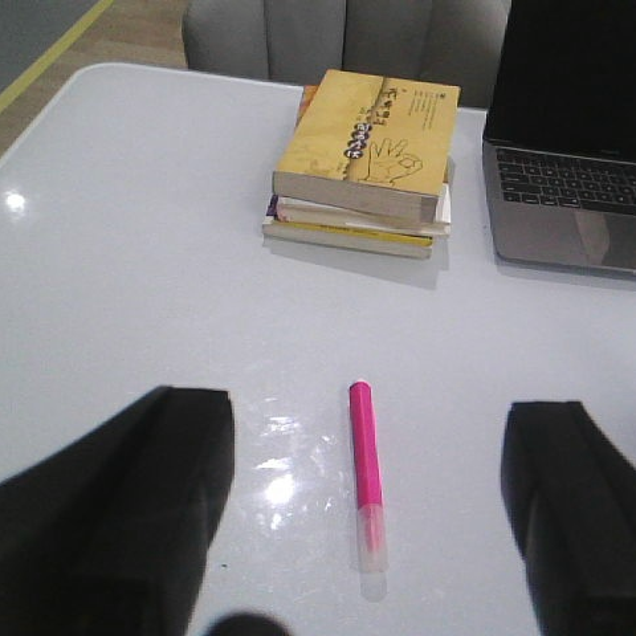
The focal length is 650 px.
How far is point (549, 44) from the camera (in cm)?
68.6
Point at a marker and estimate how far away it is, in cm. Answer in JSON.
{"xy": [369, 484], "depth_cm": 40.4}
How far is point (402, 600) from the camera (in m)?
0.369
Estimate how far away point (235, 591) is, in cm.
36.1
